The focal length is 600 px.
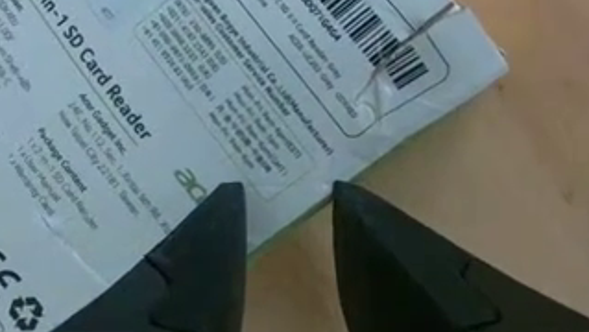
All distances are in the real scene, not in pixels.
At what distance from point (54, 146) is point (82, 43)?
2.0cm

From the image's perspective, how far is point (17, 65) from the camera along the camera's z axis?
0.349 ft

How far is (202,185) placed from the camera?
0.10 m

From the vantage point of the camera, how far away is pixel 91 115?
10.6cm

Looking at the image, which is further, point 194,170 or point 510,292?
point 194,170

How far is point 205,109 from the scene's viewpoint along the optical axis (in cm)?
10.4

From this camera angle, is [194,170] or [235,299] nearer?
[235,299]

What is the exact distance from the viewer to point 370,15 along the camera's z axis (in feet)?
0.33

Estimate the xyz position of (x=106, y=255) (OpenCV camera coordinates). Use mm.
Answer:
(-34, 16, 106)

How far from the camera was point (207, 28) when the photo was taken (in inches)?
4.05

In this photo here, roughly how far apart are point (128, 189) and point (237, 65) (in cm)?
2.9

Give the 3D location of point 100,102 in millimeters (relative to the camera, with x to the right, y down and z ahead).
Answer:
(-35, -12, 105)

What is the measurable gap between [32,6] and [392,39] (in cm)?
6.6

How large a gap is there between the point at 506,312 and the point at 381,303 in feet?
0.07

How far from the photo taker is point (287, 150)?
0.10m

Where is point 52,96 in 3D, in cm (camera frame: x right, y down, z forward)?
(-4.5, -1.3, 10.6)

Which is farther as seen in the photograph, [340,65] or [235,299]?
[340,65]

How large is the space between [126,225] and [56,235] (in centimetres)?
1.3

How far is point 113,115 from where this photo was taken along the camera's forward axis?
0.10m

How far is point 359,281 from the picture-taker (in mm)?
94
